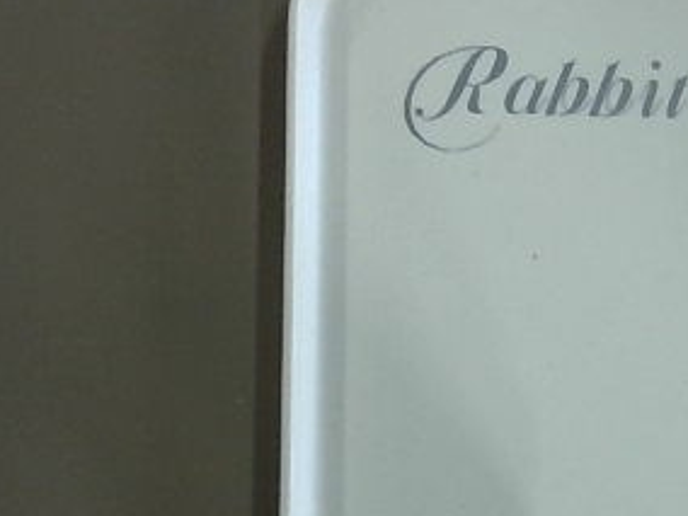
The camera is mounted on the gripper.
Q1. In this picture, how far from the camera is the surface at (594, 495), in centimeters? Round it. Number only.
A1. 27

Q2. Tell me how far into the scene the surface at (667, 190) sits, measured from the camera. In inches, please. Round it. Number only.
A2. 11

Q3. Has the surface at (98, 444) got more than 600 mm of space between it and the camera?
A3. no

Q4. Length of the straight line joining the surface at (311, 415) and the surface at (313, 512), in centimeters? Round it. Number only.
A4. 2

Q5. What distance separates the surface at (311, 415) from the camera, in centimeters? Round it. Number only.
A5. 27

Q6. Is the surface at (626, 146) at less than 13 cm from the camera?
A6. no

